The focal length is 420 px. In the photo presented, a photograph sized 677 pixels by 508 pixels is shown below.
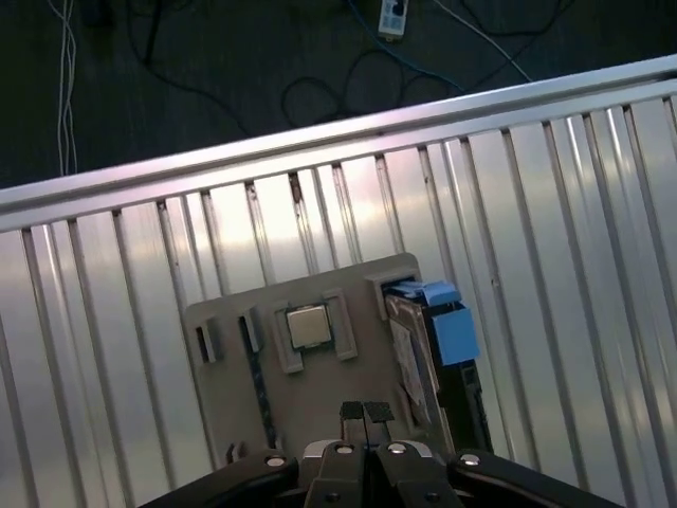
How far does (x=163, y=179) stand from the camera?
0.38 metres

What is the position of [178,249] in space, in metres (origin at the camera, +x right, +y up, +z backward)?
(-0.141, 0.010, -0.371)

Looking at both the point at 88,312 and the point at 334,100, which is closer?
the point at 88,312

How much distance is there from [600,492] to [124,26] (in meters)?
1.49

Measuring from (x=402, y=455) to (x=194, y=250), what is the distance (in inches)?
11.86

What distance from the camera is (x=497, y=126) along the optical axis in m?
0.38

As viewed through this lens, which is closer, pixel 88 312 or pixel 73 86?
pixel 88 312

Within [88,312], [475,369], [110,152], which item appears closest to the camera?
[475,369]

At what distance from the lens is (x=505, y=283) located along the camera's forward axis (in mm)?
380

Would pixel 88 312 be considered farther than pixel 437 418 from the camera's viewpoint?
Yes

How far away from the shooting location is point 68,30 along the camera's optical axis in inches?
47.27

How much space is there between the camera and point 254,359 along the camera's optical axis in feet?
1.14

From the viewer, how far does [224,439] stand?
359 millimetres

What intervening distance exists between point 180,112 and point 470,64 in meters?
0.87

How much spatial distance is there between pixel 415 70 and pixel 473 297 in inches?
41.47

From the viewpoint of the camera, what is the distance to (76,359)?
36.4 cm

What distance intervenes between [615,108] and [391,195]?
0.745 feet

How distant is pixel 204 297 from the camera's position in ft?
1.21

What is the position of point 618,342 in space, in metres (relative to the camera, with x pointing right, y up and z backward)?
(0.259, -0.075, -0.381)

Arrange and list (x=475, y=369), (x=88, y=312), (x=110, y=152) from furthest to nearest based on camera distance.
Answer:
(x=110, y=152)
(x=88, y=312)
(x=475, y=369)

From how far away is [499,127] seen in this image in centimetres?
38.4

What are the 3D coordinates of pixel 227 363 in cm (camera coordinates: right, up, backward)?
(-9.4, -8.9, -36.1)

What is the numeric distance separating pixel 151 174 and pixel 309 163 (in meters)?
0.14
